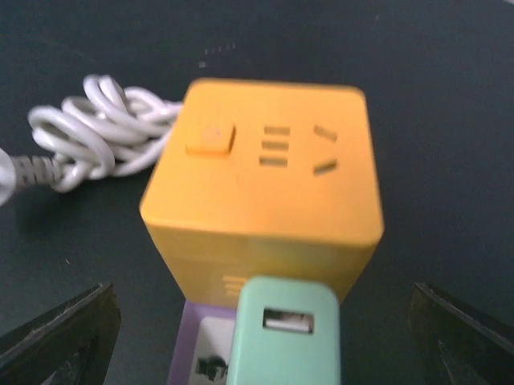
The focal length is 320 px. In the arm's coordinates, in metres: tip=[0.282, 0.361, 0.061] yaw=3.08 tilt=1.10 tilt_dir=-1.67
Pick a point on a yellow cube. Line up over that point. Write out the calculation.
Yellow cube: at (263, 188)
Spot straight below the gripper: (262, 302)
Gap right in the image ≈ -0.003 m
Gap up in the image ≈ 0.017 m
Image right, in the arm's axes = (cos(yaw), sin(yaw)) = (cos(3.08), sin(3.08)) = (-0.998, 0.062)
Image up, in the arm's axes = (-sin(yaw), cos(yaw)) = (-0.062, -0.998)
Move = gap right * image right + gap up * image up = -0.003 * (-0.998, 0.062) + 0.017 * (-0.062, -0.998) = (0.002, -0.017) m
Goal = tip + move = (0.282, 0.361) + (0.002, -0.017) = (0.284, 0.344) m
Length of the move = sqrt(0.002^2 + (-0.017)^2) = 0.017 m
Lined up before moving (within 0.02 m)? 0.017 < 0.02, so yes
